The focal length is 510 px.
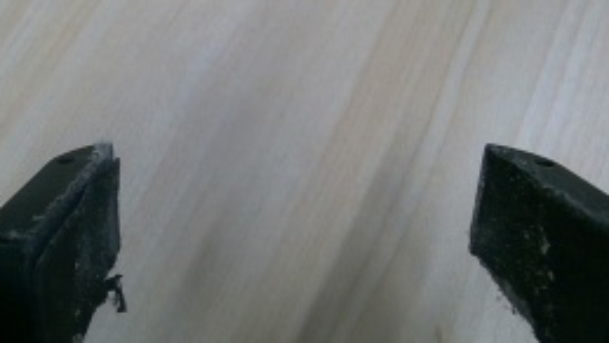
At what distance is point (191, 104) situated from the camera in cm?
14.4

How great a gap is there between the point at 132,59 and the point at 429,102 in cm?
8.8

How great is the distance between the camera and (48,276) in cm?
6.6

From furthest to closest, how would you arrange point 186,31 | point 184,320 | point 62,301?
point 186,31 > point 184,320 > point 62,301

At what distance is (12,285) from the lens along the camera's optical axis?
62 mm

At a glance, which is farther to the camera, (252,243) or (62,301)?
(252,243)

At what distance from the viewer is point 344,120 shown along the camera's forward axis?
0.478ft

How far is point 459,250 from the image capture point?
0.453ft

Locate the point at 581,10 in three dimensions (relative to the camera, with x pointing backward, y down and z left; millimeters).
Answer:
(-159, -49, -83)

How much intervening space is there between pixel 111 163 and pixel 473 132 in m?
0.100

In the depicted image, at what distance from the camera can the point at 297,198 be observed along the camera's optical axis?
5.48 inches

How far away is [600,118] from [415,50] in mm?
54

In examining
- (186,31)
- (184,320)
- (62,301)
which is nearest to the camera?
(62,301)

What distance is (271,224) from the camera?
137mm

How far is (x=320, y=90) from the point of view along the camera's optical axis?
0.148 meters

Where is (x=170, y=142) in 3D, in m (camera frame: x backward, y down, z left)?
(-0.141, -0.008, 0.038)

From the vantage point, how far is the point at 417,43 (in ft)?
0.504

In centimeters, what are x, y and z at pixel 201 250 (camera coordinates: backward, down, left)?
(-13.4, 2.1, 2.8)

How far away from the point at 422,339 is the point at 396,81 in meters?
0.070

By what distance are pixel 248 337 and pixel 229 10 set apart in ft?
0.310

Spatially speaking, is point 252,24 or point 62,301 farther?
point 252,24

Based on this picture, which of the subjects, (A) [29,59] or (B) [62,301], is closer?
(B) [62,301]

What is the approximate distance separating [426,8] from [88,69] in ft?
0.341
